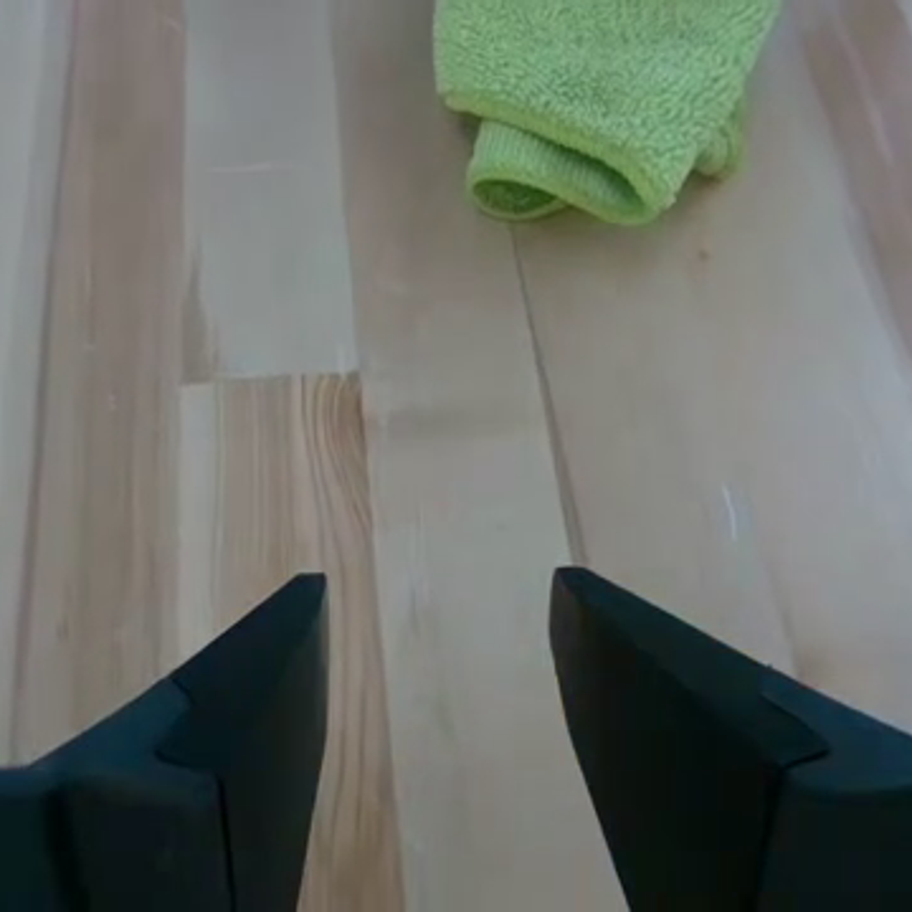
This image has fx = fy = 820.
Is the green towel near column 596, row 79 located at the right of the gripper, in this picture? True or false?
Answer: true
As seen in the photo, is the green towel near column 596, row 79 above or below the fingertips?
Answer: The green towel near column 596, row 79 appears above the fingertips in the photo.
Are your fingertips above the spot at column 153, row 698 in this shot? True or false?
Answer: True.
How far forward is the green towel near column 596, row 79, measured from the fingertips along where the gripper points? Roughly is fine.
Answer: 12 cm along the approach axis.
